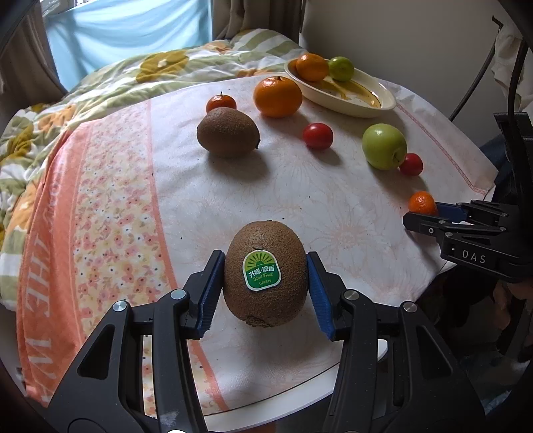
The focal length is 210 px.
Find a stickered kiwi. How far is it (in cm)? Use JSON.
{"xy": [266, 278], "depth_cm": 9.2}
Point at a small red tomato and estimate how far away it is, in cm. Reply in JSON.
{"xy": [317, 136], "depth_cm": 20.1}
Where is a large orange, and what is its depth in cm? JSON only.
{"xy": [277, 97], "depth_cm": 21.2}
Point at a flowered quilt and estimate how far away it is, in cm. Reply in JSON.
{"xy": [110, 83], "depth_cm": 62.9}
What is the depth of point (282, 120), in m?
0.24
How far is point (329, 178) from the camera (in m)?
0.20
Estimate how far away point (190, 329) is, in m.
0.06
